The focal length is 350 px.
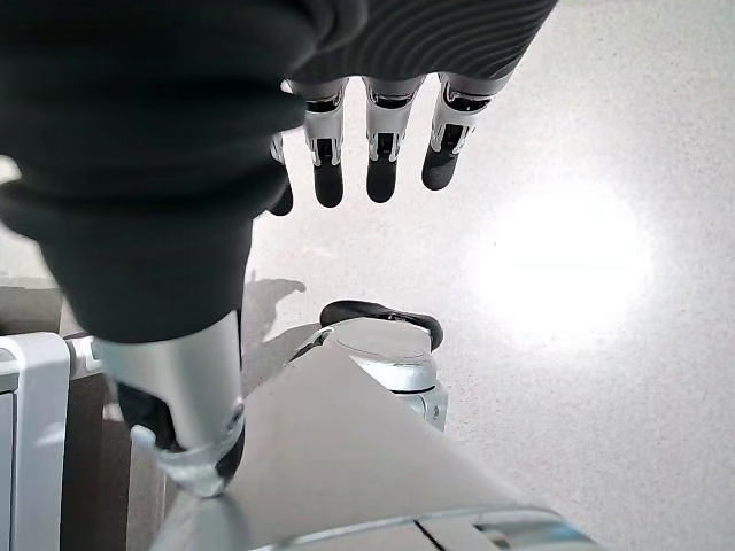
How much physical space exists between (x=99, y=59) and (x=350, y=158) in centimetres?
69.5

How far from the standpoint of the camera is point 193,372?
66mm

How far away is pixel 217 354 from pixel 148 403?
0.049 ft

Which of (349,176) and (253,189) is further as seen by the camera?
(349,176)

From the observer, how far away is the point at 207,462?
0.08 metres

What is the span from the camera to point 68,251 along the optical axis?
0.162 feet

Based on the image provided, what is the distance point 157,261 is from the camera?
2.07 inches

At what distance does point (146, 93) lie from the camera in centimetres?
4.3

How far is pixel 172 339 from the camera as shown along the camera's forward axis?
60 millimetres

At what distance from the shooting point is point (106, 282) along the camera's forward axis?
53 millimetres

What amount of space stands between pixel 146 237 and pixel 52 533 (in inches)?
28.51

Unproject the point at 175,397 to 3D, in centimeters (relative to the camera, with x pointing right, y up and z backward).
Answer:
(-3.5, -2.2, -6.6)

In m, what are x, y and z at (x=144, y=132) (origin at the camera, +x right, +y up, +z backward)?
(-0.027, 0.018, -0.044)

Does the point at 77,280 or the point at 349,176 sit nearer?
the point at 77,280

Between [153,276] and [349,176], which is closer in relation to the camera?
[153,276]

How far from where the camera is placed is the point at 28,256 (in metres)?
0.57

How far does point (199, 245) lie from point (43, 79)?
0.99 inches

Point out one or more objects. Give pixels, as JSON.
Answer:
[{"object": "pale speckled floor", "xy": [574, 138]}]
